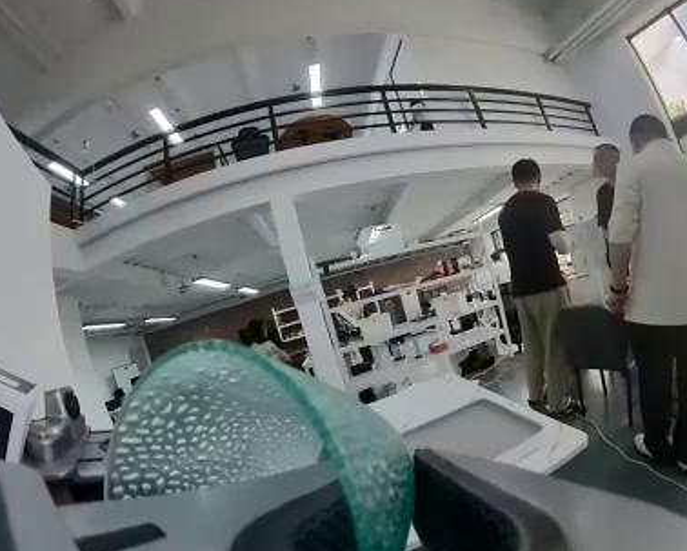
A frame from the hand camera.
> Tell me if the spot at pixel [271, 291] is farther away than the spot at pixel [546, 133].
1: No
2: Yes
2
> Estimate depth: the spot at pixel [177, 231].
1: 186 centimetres
2: 641 centimetres
3: 424 centimetres
4: 281 centimetres
4
> Identify the one closer to the camera: the spot at pixel [662, 360] or the spot at pixel [471, 155].
1: the spot at pixel [471, 155]
2: the spot at pixel [662, 360]
2
> Need depth of the spot at pixel [413, 135] from the camera.
1: 423 centimetres
2: 621 centimetres
3: 288 centimetres
3
